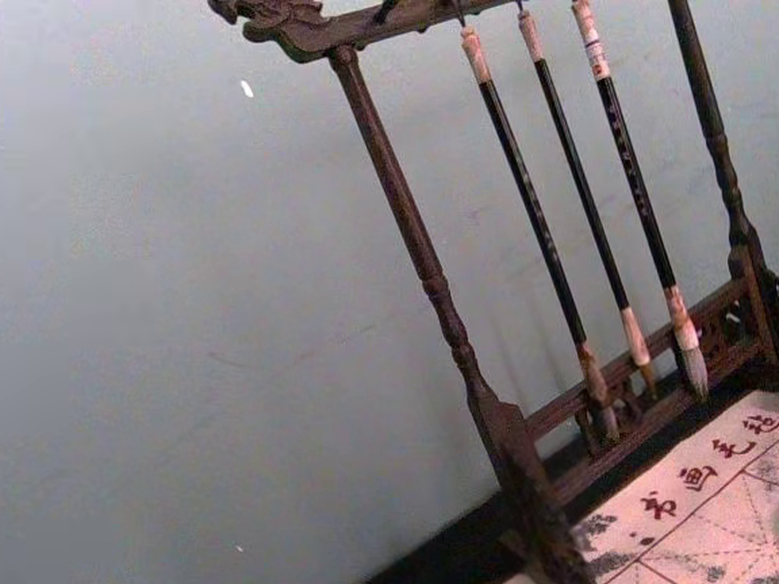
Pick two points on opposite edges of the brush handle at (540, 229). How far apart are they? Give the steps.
Physical size ≈ 17.2 cm
Edges: (465, 27), (582, 343)
Apparent size = √((582 − 465)² + (343 − 27)²) = 337 px
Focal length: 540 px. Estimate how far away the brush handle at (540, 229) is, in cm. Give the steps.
Depth = focal length × physical size / apparent size = 540 × 17.2 / 337 = 27.6 cm
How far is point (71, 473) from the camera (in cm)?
33.8
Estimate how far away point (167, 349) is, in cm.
34.7
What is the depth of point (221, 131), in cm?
33.7
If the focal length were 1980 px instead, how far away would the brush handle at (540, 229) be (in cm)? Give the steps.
Depth = focal length × physical size / apparent size = 1980 × 17.2 / 337 = 101.1 cm
